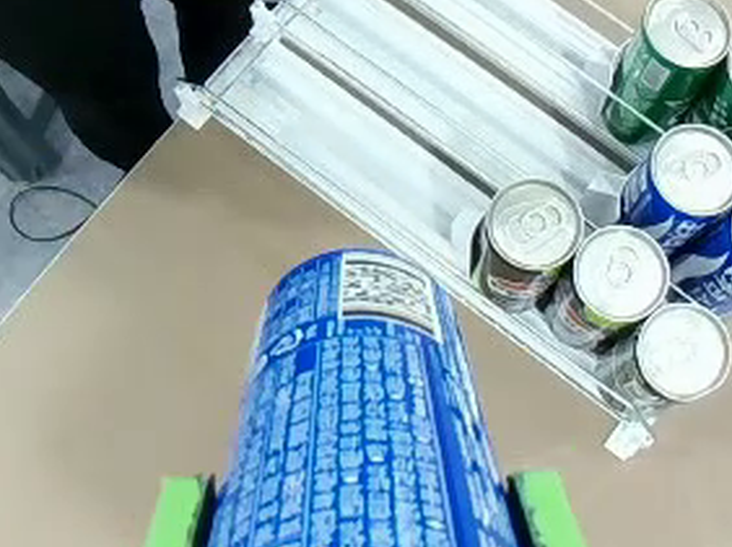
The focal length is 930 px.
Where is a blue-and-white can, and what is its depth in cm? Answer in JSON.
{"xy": [683, 185], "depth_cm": 47.3}
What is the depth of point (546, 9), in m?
0.65
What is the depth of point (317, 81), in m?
0.64
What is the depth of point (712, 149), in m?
0.48
